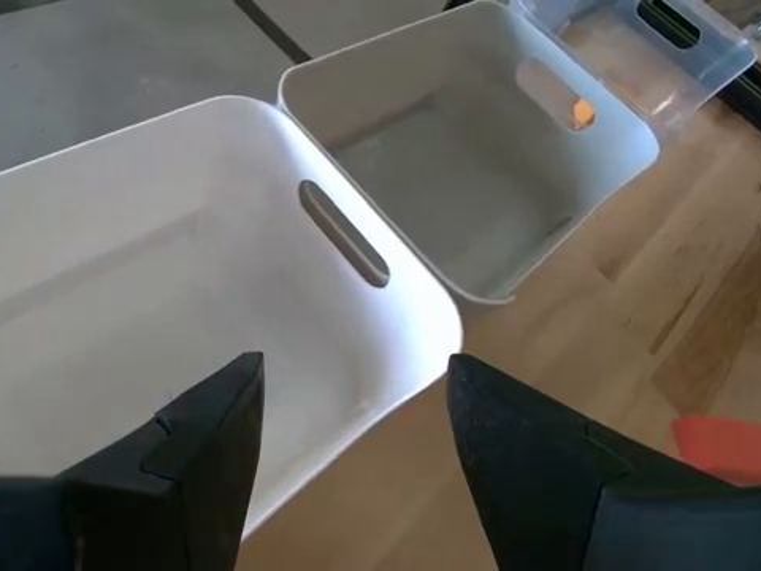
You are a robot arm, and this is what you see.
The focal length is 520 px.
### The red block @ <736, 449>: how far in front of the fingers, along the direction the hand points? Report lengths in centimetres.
13.7

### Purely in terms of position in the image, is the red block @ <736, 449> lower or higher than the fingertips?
lower

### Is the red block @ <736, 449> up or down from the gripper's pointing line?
down

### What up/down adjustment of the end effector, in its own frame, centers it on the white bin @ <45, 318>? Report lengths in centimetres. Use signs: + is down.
3.1

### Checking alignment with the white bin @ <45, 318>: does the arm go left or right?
left

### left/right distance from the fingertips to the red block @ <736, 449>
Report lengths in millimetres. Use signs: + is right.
220

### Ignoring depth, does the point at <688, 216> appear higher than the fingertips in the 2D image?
yes

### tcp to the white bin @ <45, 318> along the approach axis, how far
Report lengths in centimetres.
10.5

